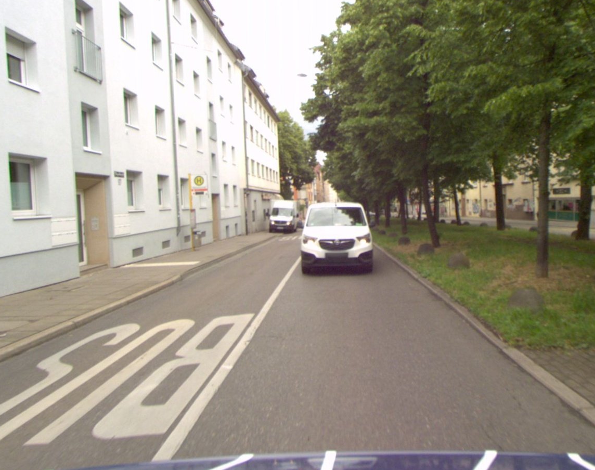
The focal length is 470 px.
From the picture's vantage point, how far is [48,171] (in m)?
11.7

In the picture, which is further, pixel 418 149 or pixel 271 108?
pixel 271 108

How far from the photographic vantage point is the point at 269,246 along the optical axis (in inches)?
1005

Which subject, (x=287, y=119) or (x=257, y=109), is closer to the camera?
(x=257, y=109)

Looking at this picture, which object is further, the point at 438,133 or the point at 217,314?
the point at 438,133

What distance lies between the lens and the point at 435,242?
15780 mm

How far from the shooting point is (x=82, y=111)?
1388 centimetres

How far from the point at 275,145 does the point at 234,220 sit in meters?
22.9

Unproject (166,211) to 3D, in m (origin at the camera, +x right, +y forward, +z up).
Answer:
(-5.17, 19.47, 0.98)

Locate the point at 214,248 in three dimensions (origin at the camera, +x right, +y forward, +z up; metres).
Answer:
(-3.85, 22.77, -0.63)

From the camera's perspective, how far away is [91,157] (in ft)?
45.2

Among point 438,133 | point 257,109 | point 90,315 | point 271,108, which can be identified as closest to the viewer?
point 90,315

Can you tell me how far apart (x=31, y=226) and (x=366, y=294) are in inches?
301

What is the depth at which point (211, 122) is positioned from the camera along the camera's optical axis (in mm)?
26887

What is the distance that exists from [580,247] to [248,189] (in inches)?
1013

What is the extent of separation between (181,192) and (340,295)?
14.1 metres

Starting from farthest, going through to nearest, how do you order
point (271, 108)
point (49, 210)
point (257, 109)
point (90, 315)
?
point (271, 108) > point (257, 109) > point (49, 210) > point (90, 315)

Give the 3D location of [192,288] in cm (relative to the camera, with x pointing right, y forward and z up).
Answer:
(-254, 1196, -129)

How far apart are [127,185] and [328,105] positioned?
11802 mm

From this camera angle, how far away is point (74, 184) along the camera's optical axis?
12766 mm

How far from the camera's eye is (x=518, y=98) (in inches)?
260

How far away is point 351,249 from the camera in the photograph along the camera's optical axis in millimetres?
11979

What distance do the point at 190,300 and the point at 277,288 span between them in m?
1.86
